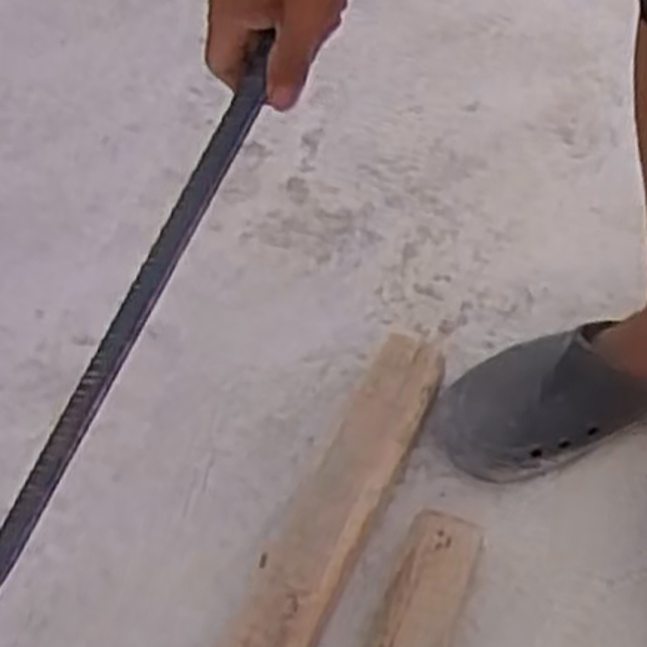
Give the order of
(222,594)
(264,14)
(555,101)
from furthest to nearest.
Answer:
(555,101)
(222,594)
(264,14)

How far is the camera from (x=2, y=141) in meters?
1.15

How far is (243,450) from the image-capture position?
88.3cm

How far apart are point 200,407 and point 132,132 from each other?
39.1 cm

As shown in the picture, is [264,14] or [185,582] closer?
[264,14]

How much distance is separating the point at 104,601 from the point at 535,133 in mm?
636

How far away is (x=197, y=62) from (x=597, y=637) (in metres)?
0.78

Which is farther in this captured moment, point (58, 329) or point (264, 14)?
point (58, 329)

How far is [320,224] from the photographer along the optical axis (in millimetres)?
1037

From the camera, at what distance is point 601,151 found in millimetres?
1079

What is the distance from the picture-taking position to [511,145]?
1.10 metres

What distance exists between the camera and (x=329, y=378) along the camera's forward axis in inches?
36.35

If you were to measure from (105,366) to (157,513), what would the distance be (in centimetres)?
25.3

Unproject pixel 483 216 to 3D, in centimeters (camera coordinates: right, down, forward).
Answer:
(15.8, -10.6, 103.7)

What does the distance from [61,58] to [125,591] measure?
69.0 centimetres

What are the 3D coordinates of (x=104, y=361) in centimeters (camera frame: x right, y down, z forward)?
(-13.0, 2.2, 63.4)

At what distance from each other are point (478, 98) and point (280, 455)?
48.7 centimetres

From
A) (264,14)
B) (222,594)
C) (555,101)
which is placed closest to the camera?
(264,14)

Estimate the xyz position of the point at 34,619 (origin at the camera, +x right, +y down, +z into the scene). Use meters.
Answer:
(-0.215, 0.220, 0.805)

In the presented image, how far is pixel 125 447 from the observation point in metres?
0.89

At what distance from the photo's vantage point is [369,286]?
98.8 cm

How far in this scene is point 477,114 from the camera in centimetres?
112.5

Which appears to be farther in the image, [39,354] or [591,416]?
[39,354]
